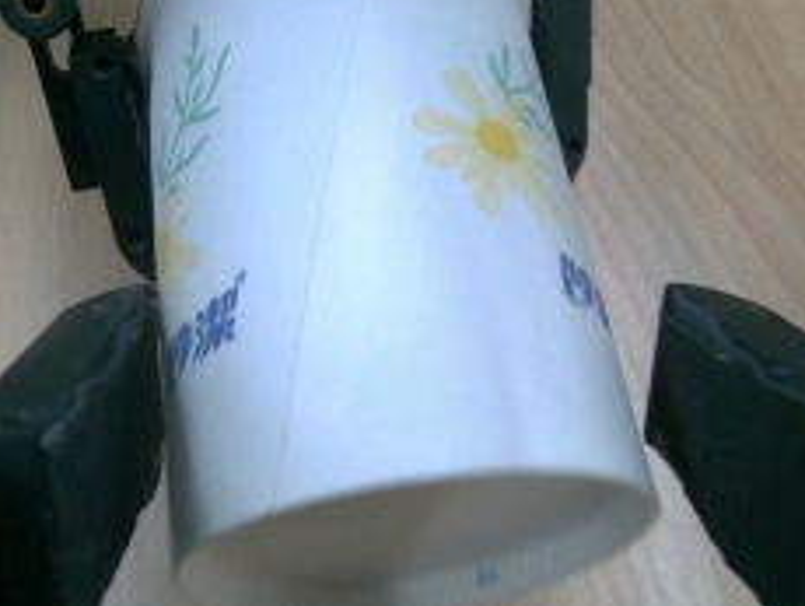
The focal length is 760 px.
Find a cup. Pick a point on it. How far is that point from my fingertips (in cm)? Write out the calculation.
Where the fingertips would meet: at (405, 338), depth ≈ 11.2 cm
Cup: at (376, 278), depth ≈ 7.9 cm
Ahead = object depth - fingertip depth = 7.9 - 11.2 = -3.3 cm
Right of the fingertips ≈ -0.6 cm
Down from the fingertips ≈ -0.8 cm
Distance = √(ahead² + right² + down²) = √((-3.3)² + (-0.6)² + (-0.8)²) = 3.4 cm
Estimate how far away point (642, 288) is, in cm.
19.6
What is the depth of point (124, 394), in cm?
7.7
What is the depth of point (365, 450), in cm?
7.3
